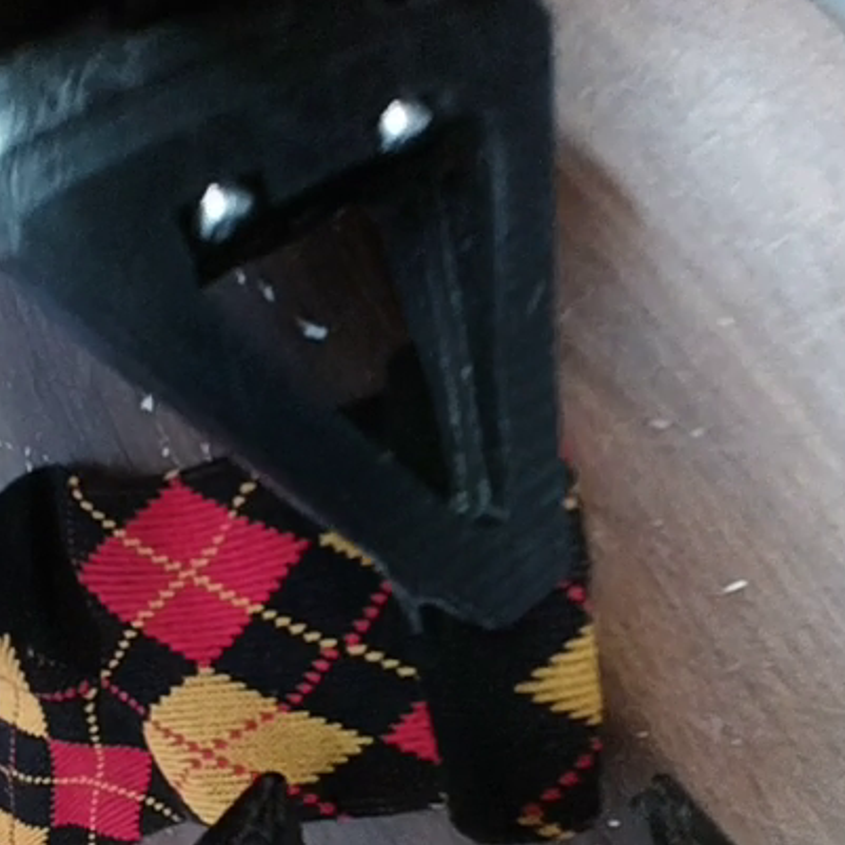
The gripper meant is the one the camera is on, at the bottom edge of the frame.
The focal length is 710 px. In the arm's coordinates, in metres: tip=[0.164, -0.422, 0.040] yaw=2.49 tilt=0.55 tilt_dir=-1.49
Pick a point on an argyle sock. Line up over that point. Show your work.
Argyle sock: pixel (173, 639)
Where the gripper would land: (472, 802)
Gap right in the image ≈ -0.072 m
Gap up in the image ≈ 0.010 m
Image right, in the arm's axes = (cos(yaw), sin(yaw)) = (cos(2.49), sin(2.49)) = (-0.795, 0.606)
Image up, in the arm's axes = (-sin(yaw), cos(yaw)) = (-0.606, -0.795)
Move = gap right × image right + gap up × image up = -0.072 × (-0.795, 0.606) + 0.010 × (-0.606, -0.795) = (0.051, -0.052) m
Goal = tip + move = (0.164, -0.422) + (0.051, -0.052) = (0.215, -0.474) m
Distance to move = √(0.051² + (-0.052)²) = 0.073 m
Lined up before the move (within 0.02 m)? 0.073 ≥ 0.02, so no
